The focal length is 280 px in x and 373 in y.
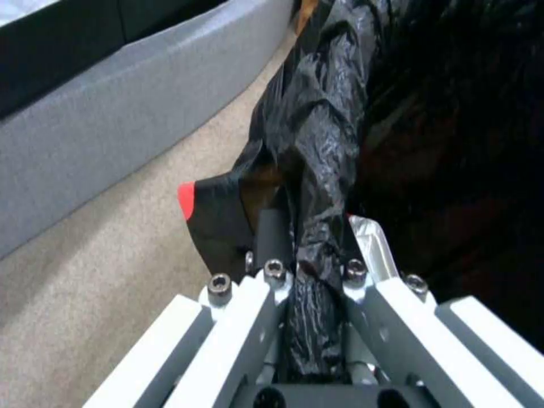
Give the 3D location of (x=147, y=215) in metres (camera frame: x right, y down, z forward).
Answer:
(-0.241, 0.018, 0.531)

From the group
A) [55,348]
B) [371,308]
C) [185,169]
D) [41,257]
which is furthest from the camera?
[185,169]

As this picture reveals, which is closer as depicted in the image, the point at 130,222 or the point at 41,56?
the point at 41,56

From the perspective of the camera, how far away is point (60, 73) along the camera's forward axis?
393 mm

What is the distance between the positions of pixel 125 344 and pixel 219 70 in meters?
0.47

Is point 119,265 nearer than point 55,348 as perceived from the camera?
No

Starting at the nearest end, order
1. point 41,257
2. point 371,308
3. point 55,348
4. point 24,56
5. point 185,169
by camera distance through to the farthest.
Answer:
point 371,308 → point 24,56 → point 55,348 → point 41,257 → point 185,169

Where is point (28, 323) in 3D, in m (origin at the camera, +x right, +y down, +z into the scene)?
(-0.359, 0.133, 0.401)

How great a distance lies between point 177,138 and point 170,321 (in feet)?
1.97

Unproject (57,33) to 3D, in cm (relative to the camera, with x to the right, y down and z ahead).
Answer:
(-28.5, -16.9, 36.2)

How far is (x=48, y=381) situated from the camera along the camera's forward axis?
370 millimetres

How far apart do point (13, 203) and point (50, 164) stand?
0.06 metres

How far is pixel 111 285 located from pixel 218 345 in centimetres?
46.3

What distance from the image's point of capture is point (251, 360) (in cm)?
7.4

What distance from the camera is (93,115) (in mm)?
452

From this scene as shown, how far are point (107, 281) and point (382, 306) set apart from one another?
1.602 feet

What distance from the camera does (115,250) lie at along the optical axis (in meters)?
0.48

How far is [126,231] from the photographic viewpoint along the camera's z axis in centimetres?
50.4

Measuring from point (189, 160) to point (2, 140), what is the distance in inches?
12.23

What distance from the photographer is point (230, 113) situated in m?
0.73

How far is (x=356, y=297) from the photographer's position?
0.09 meters

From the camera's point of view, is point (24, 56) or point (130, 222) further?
point (130, 222)

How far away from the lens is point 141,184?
1.854ft
